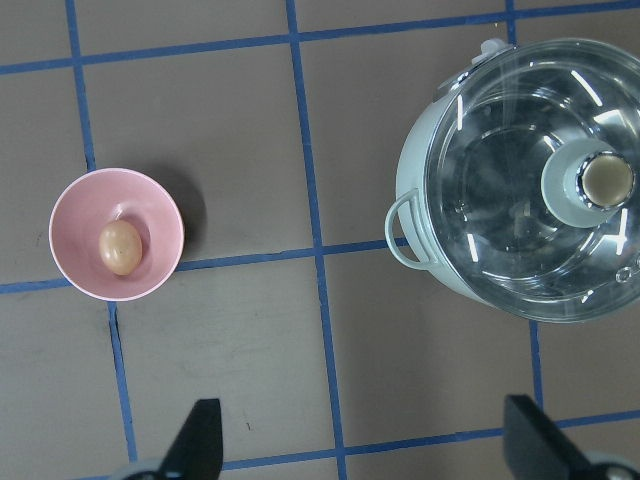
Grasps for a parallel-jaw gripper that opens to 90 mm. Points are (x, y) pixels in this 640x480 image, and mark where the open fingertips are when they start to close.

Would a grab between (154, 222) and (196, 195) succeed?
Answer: Yes

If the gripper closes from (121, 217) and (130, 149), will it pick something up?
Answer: Yes

